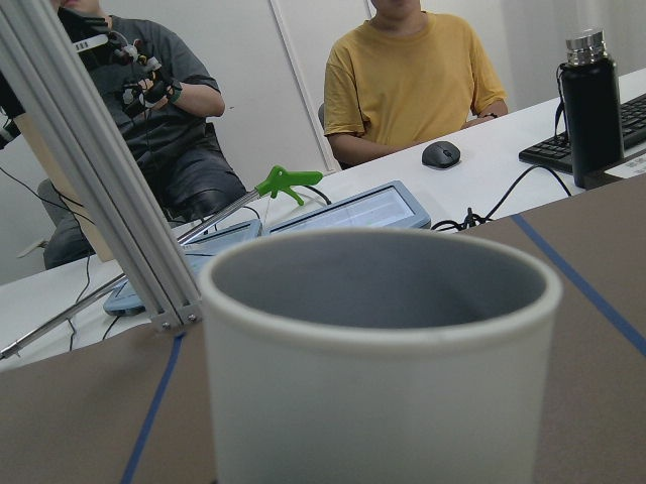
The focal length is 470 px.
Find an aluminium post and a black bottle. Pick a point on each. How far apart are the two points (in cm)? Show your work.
Aluminium post: pixel (92, 171), depth: about 46.6 cm
Black bottle: pixel (595, 101), depth: about 65.4 cm
Offset across the image: about 62.5 cm
Depth offset = 65.4 - 46.6 = 18.8 cm
Straight-line distance = sqrt(offset across the image^2 + depth offset^2) = sqrt(62.5^2 + 18.8^2) = 65.3 cm
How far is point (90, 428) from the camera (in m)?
0.445
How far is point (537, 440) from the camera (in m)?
0.287
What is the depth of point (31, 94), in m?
0.433
